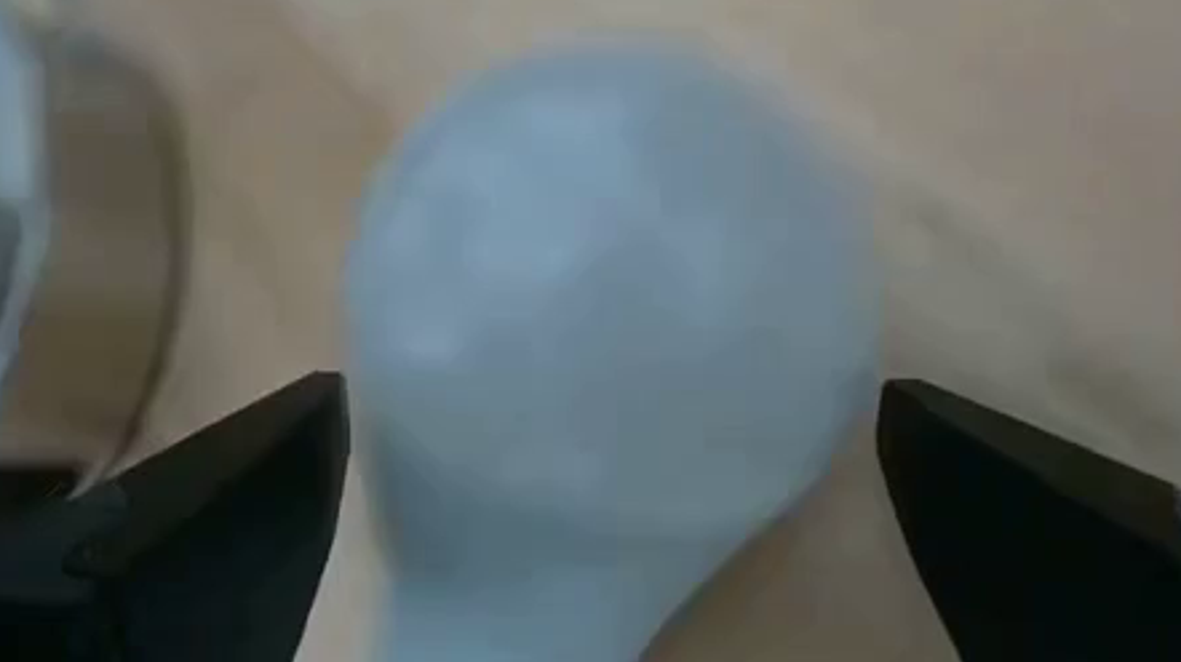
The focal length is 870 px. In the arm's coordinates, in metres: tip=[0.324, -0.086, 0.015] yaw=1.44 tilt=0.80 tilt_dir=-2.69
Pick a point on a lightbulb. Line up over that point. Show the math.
Lightbulb: pixel (613, 281)
Spot straight below the gripper: (672, 413)
Error right in the picture ≈ -0.008 m
Error up in the picture ≈ 0.020 m
Picture right, in the arm's axes = (cos(yaw), sin(yaw)) = (cos(1.44), sin(1.44)) = (0.130, 0.991)
Picture up, in the arm's axes = (-sin(yaw), cos(yaw)) = (-0.991, 0.130)
Move = error right * picture right + error up * picture up = -0.008 * (0.130, 0.991) + 0.020 * (-0.991, 0.130) = (-0.021, -0.005) m
Target = tip + move = (0.324, -0.086) + (-0.021, -0.005) = (0.303, -0.091) m
Length of the move = sqrt((-0.021)^2 + (-0.005)^2) = 0.022 m
Already lined up (within 0.02 m)? 0.022 >= 0.02, so no
